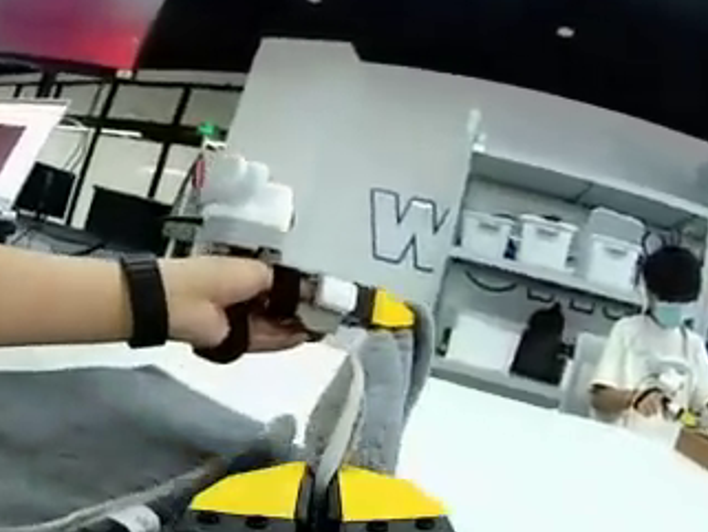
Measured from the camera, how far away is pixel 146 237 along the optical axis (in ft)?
11.713

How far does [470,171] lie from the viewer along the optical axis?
106.95 inches

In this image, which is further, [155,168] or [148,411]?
[155,168]

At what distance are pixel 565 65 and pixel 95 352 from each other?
3116mm

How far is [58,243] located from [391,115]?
2.272 m

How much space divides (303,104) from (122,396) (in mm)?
2913

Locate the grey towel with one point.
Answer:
(27, 442)

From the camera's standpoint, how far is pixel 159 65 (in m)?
4.157

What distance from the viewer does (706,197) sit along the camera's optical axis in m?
2.392

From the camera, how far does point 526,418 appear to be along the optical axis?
37.71 inches

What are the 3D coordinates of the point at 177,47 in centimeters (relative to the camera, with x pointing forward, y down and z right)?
(379.7, -205.5, -161.6)

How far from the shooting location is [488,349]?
2.427 m

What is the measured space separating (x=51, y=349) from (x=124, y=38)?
559 mm

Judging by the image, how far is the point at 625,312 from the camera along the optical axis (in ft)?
8.622

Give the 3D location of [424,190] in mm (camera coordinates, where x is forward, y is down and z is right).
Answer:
(3009, -487, 467)

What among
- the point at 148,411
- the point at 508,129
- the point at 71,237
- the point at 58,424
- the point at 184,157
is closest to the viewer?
the point at 58,424

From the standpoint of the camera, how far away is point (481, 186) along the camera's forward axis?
2864mm
